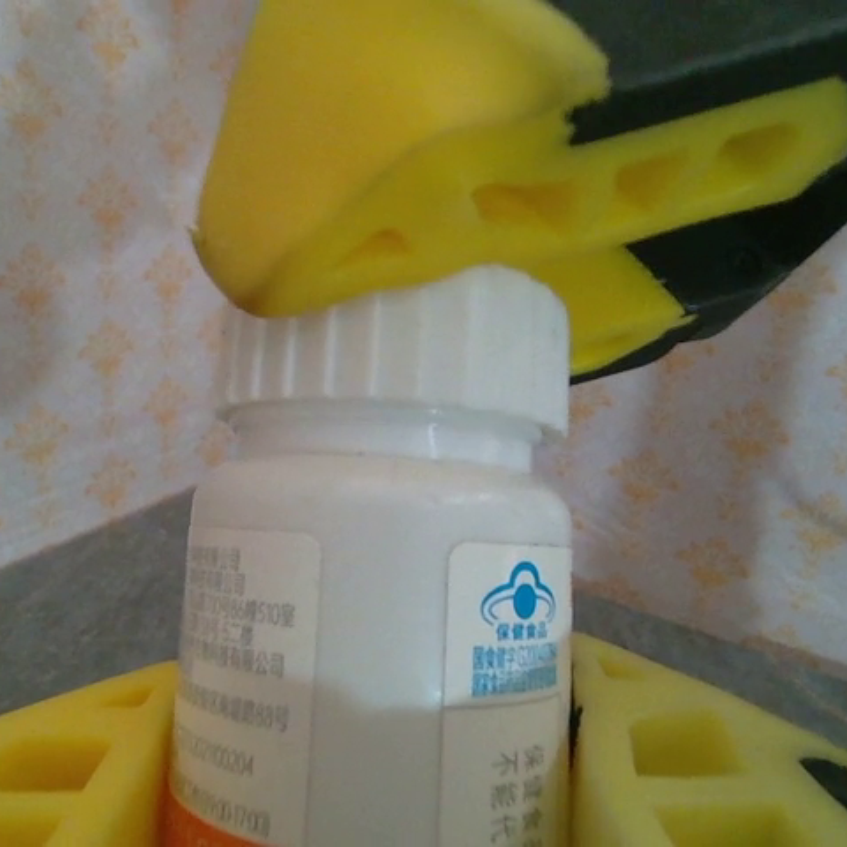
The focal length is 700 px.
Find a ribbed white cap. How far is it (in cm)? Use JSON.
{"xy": [396, 353], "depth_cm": 6.6}
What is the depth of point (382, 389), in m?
0.066
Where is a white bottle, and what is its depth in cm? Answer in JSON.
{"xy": [369, 618], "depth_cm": 6.4}
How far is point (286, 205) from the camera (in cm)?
6.1
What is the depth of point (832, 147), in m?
0.067
